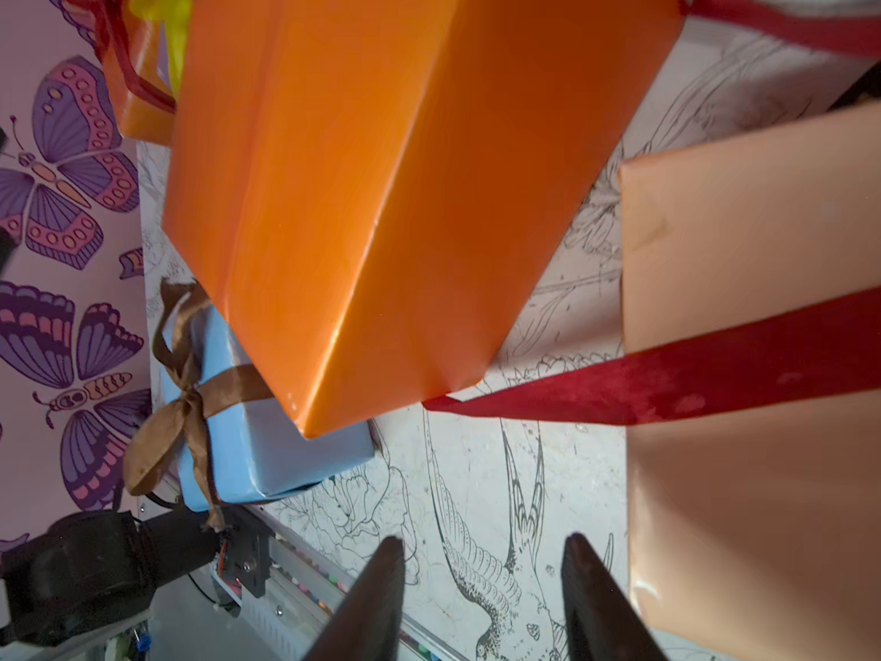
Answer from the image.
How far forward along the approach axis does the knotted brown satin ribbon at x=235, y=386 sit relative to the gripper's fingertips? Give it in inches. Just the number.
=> 4.9
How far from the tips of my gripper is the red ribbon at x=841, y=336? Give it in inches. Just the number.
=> 3.7
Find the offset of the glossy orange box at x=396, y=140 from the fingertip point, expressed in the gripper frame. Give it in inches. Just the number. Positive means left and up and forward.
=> +0.8, +3.4, +1.6
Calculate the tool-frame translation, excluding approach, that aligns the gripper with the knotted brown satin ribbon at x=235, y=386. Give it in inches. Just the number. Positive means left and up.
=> +5.6, -1.4
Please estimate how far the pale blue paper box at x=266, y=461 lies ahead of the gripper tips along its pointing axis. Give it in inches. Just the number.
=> 4.1
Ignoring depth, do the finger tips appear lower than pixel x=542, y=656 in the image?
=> no
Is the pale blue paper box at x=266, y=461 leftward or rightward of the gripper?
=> left
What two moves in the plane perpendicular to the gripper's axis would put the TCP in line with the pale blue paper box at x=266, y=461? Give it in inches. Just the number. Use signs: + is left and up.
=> +4.9, -2.7
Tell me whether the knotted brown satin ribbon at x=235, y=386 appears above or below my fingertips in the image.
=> above
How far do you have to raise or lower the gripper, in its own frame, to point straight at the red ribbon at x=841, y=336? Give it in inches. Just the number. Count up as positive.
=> +2.0
